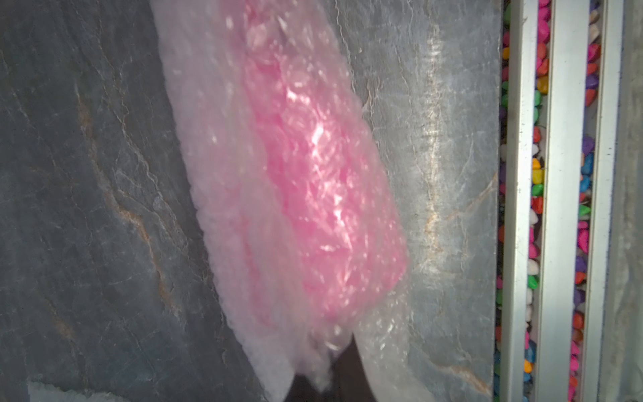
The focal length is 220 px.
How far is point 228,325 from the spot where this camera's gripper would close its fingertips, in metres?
0.113

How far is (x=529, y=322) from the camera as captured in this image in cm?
16.3

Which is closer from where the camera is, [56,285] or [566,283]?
[566,283]

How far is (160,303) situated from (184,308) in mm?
20

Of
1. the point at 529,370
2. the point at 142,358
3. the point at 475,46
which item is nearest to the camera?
the point at 475,46

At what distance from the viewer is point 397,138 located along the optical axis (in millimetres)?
150

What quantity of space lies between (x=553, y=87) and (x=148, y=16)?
274mm

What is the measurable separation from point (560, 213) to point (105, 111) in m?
0.328

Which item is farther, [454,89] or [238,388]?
[238,388]

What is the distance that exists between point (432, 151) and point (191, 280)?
7.74 inches

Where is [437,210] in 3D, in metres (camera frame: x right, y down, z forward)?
(0.076, 0.008, 0.152)

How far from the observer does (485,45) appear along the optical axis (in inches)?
5.53

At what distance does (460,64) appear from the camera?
14.3 cm

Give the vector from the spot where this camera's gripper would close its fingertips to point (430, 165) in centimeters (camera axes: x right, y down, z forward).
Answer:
(7.0, -7.1, 5.5)

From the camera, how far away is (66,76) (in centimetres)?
16.7

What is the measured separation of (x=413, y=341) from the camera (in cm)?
16.2

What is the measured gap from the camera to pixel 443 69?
14.4cm

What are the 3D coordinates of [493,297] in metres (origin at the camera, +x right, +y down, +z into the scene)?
(0.117, 0.063, 0.155)

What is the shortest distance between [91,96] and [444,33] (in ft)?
0.823

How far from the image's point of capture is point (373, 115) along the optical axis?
0.150m

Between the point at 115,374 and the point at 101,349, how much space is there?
2.2cm

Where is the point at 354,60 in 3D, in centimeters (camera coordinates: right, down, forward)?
(2.0, -8.5, 14.8)

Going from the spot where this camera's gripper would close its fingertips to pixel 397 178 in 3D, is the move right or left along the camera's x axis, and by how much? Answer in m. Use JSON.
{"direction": "right", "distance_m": 0.049}

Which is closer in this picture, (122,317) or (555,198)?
(555,198)

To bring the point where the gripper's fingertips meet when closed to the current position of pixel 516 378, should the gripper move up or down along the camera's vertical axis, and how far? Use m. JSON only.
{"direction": "down", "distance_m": 0.071}

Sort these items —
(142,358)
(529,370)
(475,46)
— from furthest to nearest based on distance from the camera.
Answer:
(142,358) > (529,370) > (475,46)

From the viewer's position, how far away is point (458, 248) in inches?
6.04
